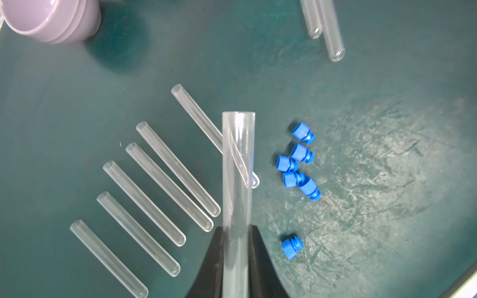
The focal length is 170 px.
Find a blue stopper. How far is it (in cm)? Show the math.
Pixel: (302, 131)
Edges: (296, 127), (313, 141)
Span in the image = √((313 - 296)² + (141 - 127)²) = 22 px
True span ≈ 2.3 cm
Depth = focal length × true span / span in the image = 170 × 2.3 / 22 = 17.8 cm
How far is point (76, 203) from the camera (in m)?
0.258
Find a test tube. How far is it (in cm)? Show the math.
Pixel: (111, 169)
Edges: (106, 163), (183, 243)
Span in the image = √((183 - 106)² + (243 - 163)²) = 111 px
True span ≈ 15.6 cm
Depth = focal length × true span / span in the image = 170 × 15.6 / 111 = 23.9 cm
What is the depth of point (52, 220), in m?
0.272
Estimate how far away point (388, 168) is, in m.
0.161
